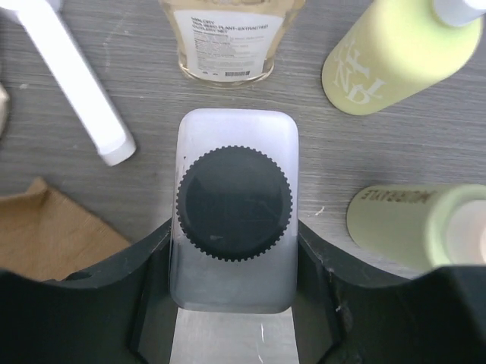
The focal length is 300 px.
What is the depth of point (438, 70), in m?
0.196
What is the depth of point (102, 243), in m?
0.279
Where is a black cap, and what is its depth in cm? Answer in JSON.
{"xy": [234, 200], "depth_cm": 10.0}
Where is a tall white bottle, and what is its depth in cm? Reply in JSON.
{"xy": [236, 133], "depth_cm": 11.4}
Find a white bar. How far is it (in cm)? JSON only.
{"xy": [77, 91], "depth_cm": 26.8}
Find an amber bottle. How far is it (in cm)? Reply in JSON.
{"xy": [226, 39], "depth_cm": 19.5}
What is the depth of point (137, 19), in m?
0.292
